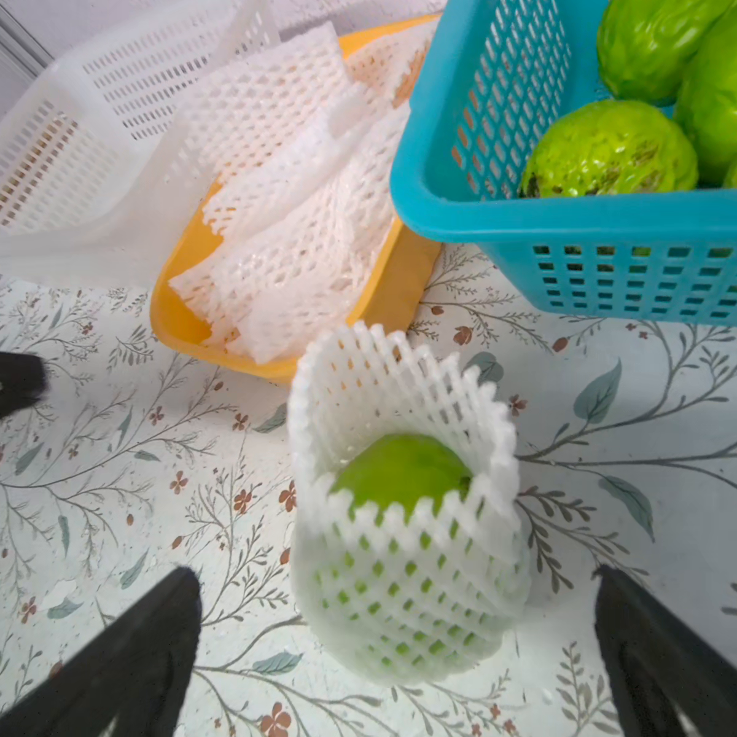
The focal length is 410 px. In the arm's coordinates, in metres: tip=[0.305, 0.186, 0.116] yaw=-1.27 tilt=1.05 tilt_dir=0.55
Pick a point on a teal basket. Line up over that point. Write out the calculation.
Teal basket: at (708, 216)
Where the gripper would land: (497, 609)
Error right in the image ~ 0.084 m
Error up in the image ~ 0.075 m
Image right, in the arm's axes = (cos(yaw), sin(yaw)) = (cos(-1.27), sin(-1.27)) = (0.296, -0.955)
Image up, in the arm's axes = (-sin(yaw), cos(yaw)) = (0.955, 0.296)
Move = error right * image right + error up * image up = 0.084 * (0.296, -0.955) + 0.075 * (0.955, 0.296) = (0.096, -0.058) m
Target = tip + move = (0.305, 0.186) + (0.096, -0.058) = (0.401, 0.128) m
Length of the move = sqrt(0.096**2 + (-0.058)**2) = 0.112 m
Lined up before the move (within 0.02 m)? 0.112 >= 0.02, so no
